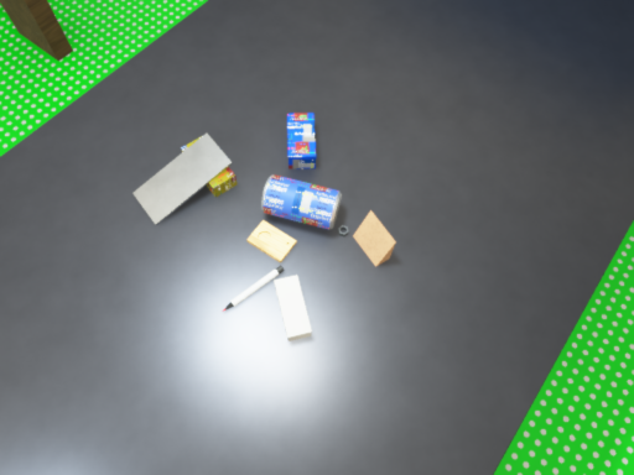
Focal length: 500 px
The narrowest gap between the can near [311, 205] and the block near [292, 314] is 3.6 in.
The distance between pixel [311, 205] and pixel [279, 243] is 3.3 in.
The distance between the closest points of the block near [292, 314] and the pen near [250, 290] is 0.4 in.
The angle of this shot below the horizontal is 63 deg.
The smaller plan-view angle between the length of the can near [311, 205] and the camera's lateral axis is 15 deg.
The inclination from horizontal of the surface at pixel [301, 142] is 0 deg.
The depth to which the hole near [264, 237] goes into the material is 0.2 in.
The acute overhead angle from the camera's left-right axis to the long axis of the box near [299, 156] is 87 deg.
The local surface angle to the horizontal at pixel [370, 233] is 66 deg.
